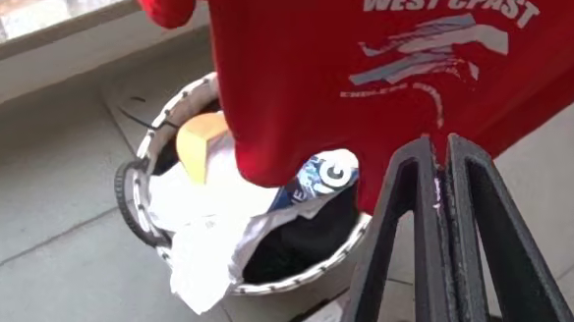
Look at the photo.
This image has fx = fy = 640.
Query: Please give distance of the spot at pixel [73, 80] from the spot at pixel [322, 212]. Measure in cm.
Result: 63
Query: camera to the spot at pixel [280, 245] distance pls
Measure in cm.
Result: 100
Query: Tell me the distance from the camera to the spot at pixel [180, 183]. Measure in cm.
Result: 100
